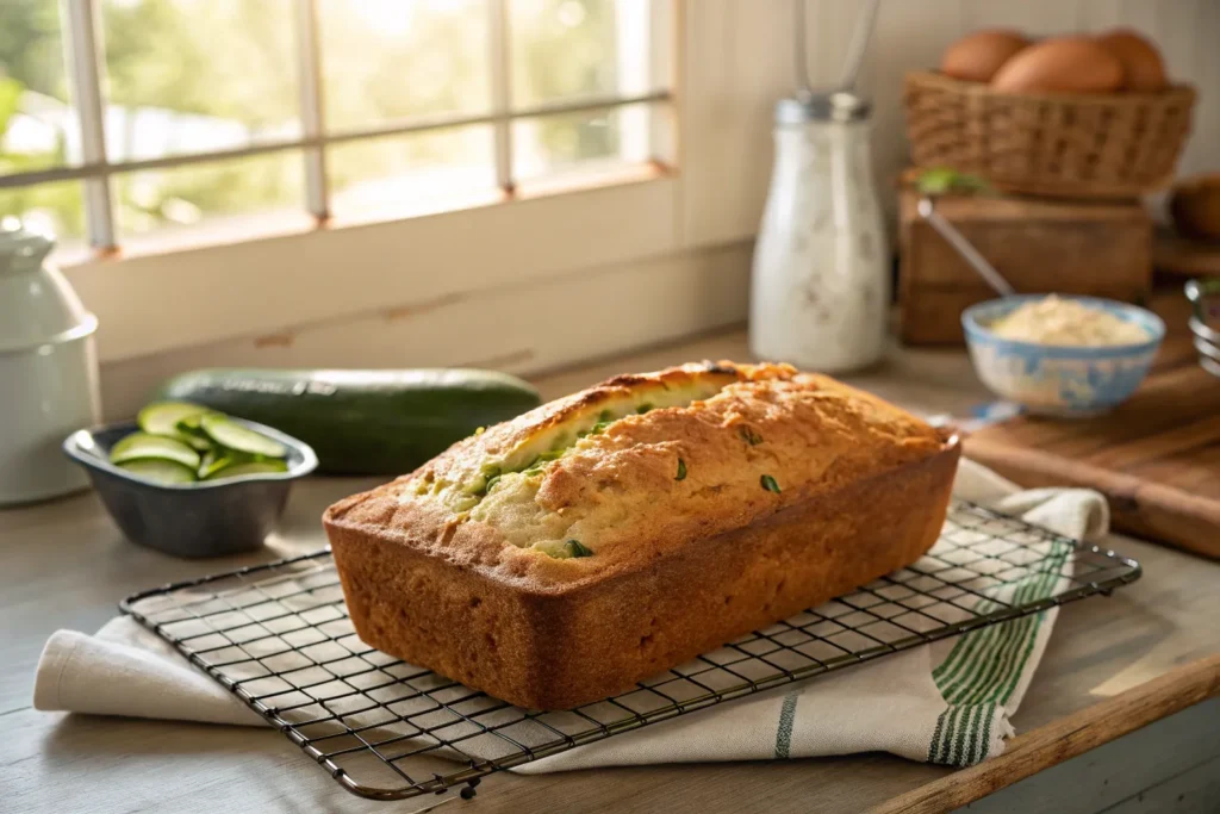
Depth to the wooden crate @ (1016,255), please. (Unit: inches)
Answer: 49.3
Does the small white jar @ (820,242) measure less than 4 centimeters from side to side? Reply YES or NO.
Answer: NO
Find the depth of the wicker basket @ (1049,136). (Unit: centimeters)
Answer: 125.6
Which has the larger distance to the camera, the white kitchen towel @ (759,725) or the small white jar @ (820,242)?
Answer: small white jar
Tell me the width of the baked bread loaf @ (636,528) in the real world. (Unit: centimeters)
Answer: 11.5
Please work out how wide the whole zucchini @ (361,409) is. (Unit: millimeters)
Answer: 48
